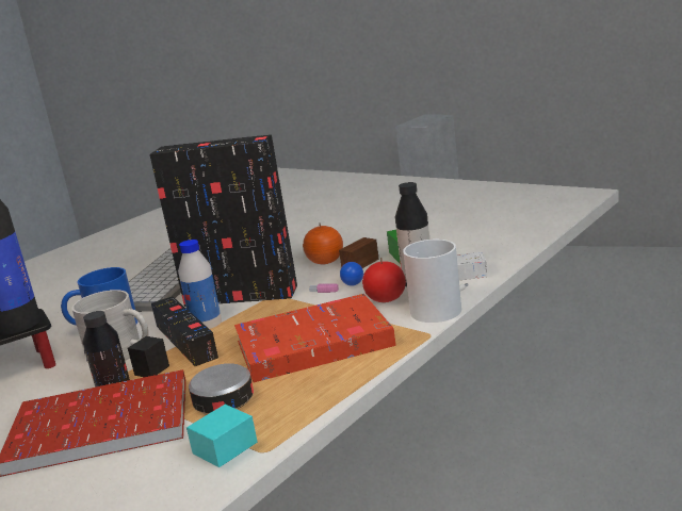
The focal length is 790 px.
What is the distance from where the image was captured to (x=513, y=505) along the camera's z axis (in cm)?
212.8

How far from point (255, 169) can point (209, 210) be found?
4.40 inches

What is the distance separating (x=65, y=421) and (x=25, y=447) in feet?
0.21

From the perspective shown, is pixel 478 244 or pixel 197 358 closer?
pixel 197 358

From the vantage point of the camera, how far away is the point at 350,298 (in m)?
1.28

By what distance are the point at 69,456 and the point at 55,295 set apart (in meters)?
0.65

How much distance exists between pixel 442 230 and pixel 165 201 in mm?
575

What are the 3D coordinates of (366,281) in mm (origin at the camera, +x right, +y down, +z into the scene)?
(41, 43, 1299)

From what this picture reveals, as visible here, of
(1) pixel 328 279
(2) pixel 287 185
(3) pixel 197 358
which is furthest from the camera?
(2) pixel 287 185

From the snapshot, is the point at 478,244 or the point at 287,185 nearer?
the point at 478,244

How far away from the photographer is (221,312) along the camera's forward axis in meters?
1.38

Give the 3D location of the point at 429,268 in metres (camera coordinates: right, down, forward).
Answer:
(0.135, 0.020, 1.192)

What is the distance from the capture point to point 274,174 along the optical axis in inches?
52.85

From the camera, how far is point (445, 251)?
49.34 inches

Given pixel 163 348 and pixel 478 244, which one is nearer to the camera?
pixel 163 348

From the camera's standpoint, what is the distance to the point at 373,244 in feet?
4.91

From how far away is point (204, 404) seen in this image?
41.26 inches

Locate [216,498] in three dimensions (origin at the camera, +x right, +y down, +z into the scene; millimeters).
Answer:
(-139, 273, 884)

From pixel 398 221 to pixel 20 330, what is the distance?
629mm

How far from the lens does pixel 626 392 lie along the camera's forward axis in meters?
2.56

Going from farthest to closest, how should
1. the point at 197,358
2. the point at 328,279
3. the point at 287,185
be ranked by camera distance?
the point at 287,185, the point at 328,279, the point at 197,358

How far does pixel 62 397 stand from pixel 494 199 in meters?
1.03

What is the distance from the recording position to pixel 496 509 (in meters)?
2.12
